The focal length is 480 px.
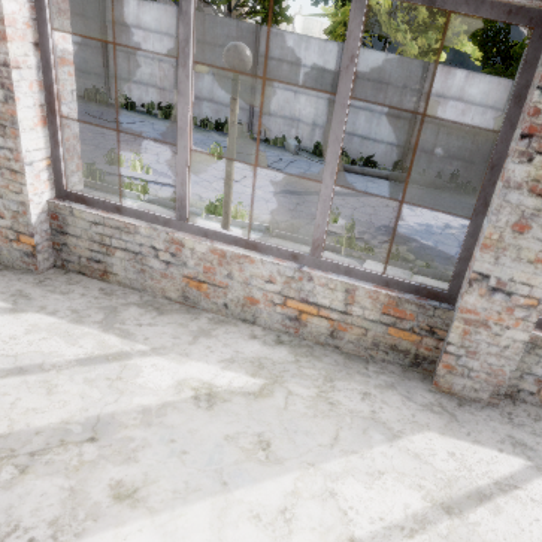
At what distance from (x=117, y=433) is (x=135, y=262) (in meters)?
2.00

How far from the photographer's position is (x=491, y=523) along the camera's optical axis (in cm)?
275

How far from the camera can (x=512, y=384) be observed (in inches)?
153

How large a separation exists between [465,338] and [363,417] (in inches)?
41.9

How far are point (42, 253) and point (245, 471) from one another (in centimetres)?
319

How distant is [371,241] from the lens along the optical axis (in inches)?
422

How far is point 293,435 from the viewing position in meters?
3.35

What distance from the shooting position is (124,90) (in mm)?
20852

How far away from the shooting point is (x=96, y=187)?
37.1 ft

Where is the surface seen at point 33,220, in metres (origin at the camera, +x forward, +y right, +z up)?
(4.87, -2.12, 0.43)

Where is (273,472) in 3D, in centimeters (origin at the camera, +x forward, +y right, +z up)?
(303, 3, -132)

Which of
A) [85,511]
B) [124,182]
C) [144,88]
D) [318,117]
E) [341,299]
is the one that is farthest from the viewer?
[144,88]

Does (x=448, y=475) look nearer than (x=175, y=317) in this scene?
Yes

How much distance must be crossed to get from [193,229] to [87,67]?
19.1 meters

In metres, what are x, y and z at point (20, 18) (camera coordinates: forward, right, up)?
(4.31, -1.89, 1.93)

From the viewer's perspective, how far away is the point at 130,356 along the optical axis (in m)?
4.03

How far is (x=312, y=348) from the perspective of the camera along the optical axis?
4.38m

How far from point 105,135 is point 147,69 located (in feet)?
18.2

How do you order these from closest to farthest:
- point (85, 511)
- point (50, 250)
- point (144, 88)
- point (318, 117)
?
1. point (85, 511)
2. point (50, 250)
3. point (318, 117)
4. point (144, 88)

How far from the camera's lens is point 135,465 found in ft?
9.91

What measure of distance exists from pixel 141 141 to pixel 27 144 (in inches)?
466

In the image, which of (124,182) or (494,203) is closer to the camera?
(494,203)

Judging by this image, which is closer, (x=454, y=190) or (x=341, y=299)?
(x=341, y=299)
